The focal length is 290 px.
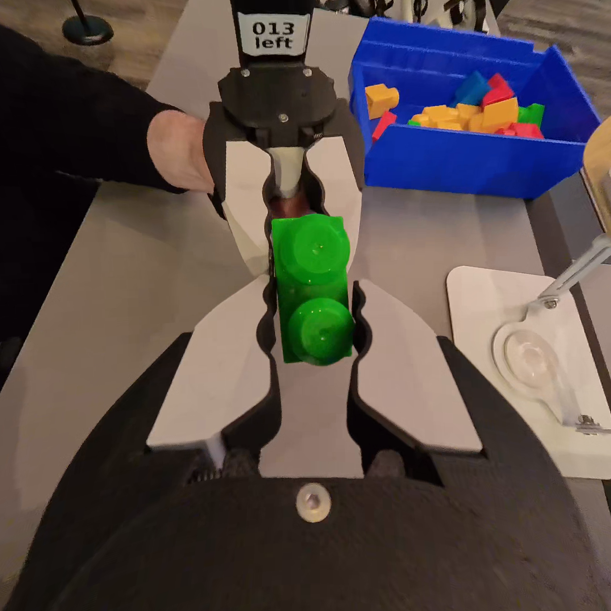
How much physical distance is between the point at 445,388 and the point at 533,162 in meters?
0.42

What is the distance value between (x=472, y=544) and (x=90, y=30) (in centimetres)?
247.7

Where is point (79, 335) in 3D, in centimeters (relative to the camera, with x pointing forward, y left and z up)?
(29.0, 21.8, -2.8)

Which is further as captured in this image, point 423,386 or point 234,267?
point 234,267

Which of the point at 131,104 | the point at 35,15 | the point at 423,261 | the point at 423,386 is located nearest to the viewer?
the point at 423,386

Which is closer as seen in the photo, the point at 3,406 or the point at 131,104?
the point at 3,406

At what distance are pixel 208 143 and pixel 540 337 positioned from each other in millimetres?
384

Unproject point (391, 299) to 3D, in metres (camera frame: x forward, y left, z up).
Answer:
(0.110, -0.033, 0.003)

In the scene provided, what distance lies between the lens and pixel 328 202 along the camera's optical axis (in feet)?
0.55

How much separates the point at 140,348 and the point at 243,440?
0.27 metres

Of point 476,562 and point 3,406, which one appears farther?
point 3,406

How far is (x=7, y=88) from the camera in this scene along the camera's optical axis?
0.26m

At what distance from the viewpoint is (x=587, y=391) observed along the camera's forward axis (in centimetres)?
31.6

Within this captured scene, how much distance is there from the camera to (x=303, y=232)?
106 millimetres

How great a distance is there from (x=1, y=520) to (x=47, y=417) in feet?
0.24

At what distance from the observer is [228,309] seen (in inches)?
4.14

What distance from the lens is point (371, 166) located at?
1.188 ft

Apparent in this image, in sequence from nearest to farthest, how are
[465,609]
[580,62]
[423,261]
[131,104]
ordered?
[465,609], [131,104], [423,261], [580,62]

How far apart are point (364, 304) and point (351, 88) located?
444mm

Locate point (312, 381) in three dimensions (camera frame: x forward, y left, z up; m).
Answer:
(0.296, -0.008, -0.076)

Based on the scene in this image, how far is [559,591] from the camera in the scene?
4.2cm

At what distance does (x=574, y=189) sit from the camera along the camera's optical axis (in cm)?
44.5

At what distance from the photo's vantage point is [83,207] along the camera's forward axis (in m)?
0.38
